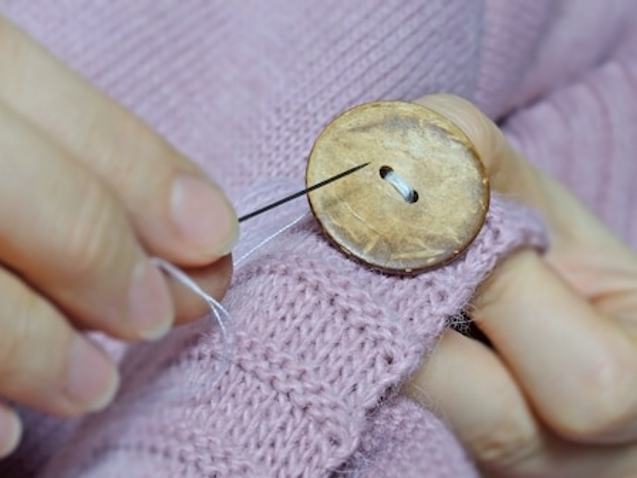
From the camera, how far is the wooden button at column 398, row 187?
19.5 centimeters
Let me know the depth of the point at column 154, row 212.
18.3 centimeters
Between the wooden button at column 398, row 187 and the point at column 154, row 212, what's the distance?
3.5 centimeters
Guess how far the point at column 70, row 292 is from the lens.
18.1 centimeters
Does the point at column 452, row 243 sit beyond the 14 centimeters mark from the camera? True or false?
true
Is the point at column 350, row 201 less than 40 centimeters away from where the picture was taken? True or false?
true
